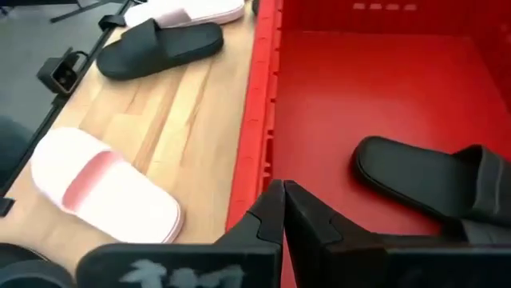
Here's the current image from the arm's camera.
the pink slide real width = 9 cm.
